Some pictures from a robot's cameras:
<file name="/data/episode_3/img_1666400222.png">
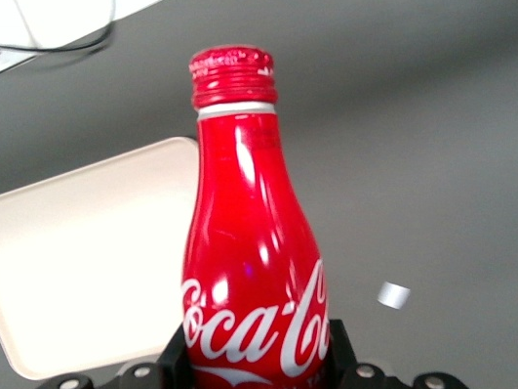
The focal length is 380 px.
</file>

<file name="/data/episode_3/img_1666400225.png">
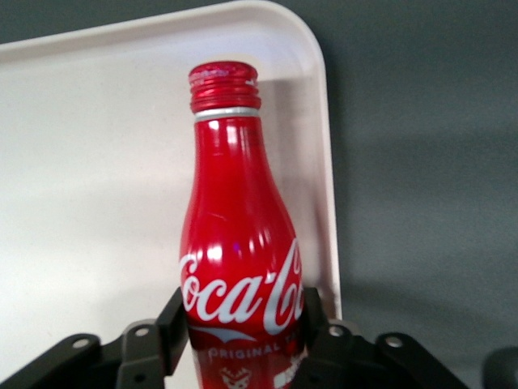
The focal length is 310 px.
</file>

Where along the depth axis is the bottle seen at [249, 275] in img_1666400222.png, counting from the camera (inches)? 4.2
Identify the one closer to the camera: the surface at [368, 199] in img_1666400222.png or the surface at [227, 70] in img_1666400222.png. surface at [227, 70] in img_1666400222.png
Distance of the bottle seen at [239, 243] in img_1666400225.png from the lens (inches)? 4.2
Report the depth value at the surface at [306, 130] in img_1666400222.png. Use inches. 17.8
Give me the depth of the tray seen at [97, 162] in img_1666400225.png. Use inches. 6.7
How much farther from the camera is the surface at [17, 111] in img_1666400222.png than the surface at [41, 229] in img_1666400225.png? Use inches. 13.0
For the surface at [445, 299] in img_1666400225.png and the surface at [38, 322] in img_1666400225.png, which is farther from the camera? surface at [38, 322] in img_1666400225.png
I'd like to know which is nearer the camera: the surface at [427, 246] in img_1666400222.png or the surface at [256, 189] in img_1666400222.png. surface at [256, 189] in img_1666400222.png
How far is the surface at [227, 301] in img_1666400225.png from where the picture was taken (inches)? 4.2
